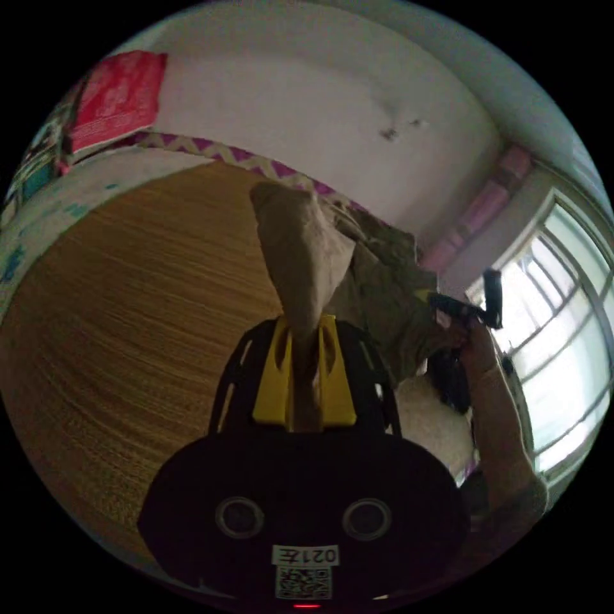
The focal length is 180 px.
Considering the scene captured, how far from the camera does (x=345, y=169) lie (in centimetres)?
123.8

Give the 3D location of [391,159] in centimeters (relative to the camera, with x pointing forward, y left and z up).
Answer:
(115.1, -71.1, 135.7)

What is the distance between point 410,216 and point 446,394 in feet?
5.66

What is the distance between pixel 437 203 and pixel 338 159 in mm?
1174

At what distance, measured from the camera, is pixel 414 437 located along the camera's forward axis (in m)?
0.42

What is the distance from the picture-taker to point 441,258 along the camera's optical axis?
1617mm

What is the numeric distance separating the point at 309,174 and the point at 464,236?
1.70 m

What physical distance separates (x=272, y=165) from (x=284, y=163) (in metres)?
0.10

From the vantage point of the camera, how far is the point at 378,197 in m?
1.43

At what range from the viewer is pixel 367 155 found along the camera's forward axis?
44.90 inches

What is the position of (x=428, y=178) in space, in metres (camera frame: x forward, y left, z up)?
(1.248, -1.165, 1.323)

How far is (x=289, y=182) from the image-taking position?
1.28 metres

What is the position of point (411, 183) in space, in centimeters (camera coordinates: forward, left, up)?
(130.7, -97.2, 125.0)

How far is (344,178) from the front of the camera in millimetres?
1297

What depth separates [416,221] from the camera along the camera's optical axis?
1.60 metres

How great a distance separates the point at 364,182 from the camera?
52.23 inches

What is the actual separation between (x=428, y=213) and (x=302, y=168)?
1390mm
